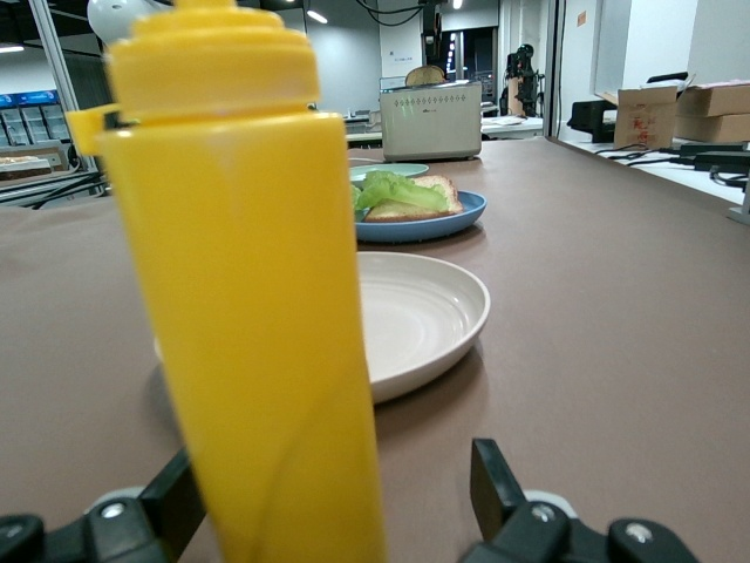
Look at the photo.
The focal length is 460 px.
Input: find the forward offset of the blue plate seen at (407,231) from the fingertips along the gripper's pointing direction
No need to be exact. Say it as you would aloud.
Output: three hundred six millimetres
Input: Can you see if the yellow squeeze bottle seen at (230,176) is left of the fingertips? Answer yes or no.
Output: yes
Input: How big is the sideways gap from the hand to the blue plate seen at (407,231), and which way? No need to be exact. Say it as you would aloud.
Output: forty-three millimetres right
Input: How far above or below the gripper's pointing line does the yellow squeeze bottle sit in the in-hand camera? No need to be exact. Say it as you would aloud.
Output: eighty-six millimetres up
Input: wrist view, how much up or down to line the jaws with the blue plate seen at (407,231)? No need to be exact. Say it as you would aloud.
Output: seventy-seven millimetres up
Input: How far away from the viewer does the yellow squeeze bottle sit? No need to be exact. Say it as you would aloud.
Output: sixty-nine millimetres
